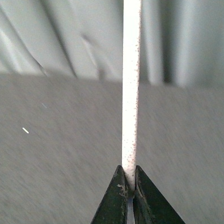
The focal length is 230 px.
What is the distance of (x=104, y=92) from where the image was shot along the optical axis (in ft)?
1.432

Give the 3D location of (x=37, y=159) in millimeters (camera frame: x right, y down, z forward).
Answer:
(-122, 77, 362)

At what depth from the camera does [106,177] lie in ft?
1.057

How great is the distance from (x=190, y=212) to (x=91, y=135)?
186 mm

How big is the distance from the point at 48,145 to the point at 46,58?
9.45 inches

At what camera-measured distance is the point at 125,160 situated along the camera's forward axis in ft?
0.300

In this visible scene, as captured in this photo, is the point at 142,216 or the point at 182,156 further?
the point at 182,156

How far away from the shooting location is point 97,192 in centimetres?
31.0

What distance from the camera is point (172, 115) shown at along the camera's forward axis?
37.5 centimetres

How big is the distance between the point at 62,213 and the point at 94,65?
0.306 m

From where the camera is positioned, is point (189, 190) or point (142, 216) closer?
point (142, 216)

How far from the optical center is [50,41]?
496 mm

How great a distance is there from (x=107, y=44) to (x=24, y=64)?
0.214 metres

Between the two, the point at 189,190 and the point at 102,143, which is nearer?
the point at 189,190

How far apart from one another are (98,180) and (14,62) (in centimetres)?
38.5

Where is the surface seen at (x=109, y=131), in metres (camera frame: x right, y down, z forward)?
(-0.004, 0.032, 0.375)

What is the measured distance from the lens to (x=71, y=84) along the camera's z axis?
1.527 ft

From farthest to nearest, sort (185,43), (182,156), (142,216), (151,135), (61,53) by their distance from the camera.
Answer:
(61,53) → (185,43) → (151,135) → (182,156) → (142,216)

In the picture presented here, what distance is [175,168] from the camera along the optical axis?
1.033 ft

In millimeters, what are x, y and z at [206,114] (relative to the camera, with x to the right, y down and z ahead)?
(151, 5, 365)

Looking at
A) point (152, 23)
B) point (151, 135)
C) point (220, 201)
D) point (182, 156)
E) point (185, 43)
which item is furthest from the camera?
point (185, 43)

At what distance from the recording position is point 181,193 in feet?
0.958

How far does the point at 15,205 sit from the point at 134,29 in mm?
324
